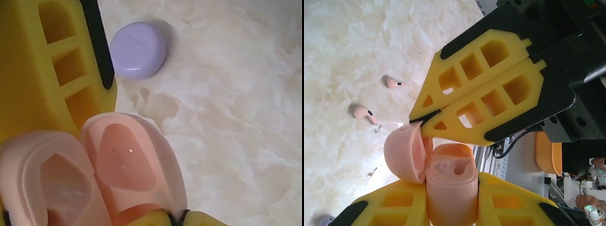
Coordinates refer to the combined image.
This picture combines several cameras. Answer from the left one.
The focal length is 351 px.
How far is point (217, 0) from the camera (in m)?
0.291
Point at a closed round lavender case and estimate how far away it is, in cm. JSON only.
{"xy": [138, 49], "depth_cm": 27.8}
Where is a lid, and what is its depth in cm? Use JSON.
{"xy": [128, 154], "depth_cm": 9.2}
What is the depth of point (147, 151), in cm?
8.9
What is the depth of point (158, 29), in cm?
30.2
